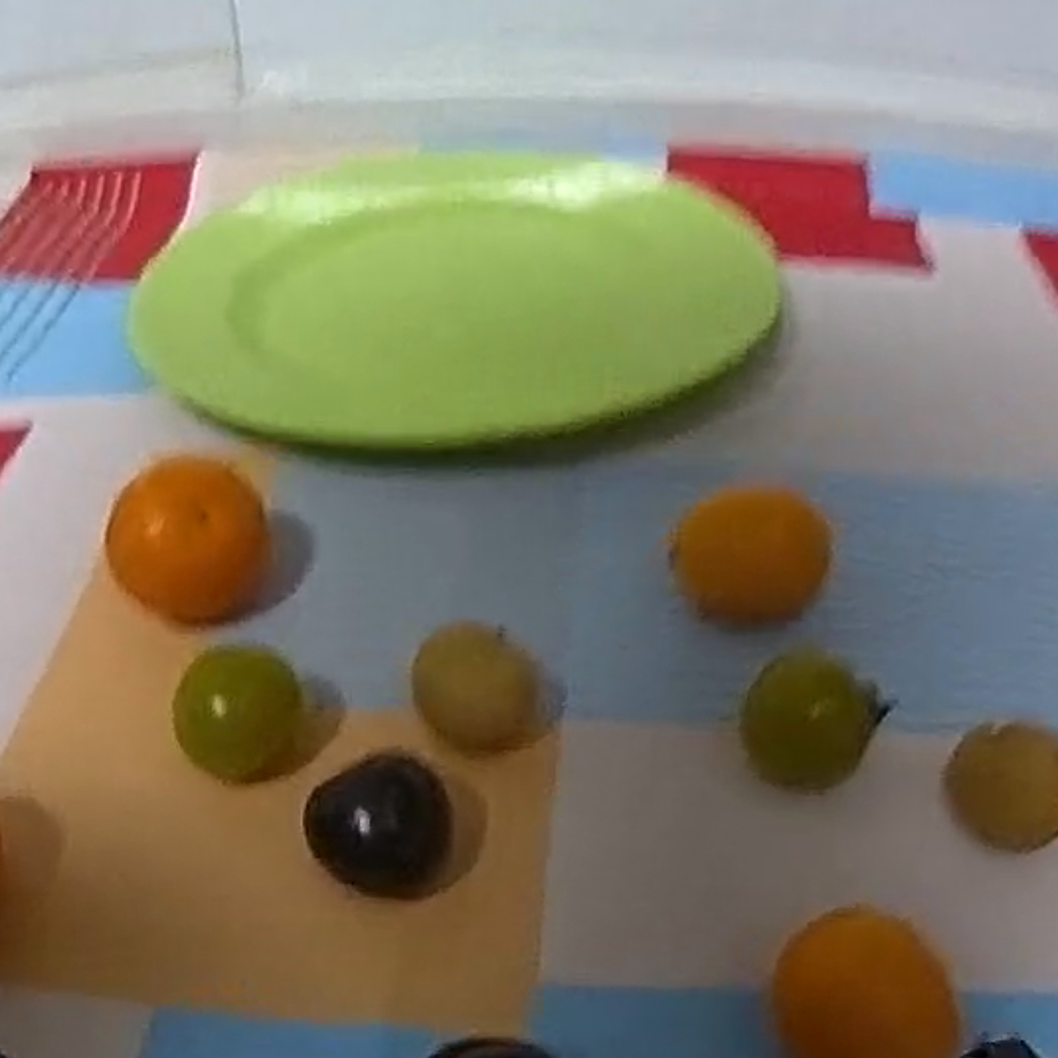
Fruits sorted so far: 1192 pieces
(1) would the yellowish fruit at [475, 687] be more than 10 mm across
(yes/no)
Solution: Yes
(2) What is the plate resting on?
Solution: A patterned tablecloth
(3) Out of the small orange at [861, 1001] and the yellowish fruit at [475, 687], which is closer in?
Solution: The small orange is closer to the camera.
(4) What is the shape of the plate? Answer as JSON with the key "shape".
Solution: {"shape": "round"}
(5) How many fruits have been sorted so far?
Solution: 1192 pieces
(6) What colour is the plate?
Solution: Light green
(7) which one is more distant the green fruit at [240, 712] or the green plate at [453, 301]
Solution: The farther one is the green plate.
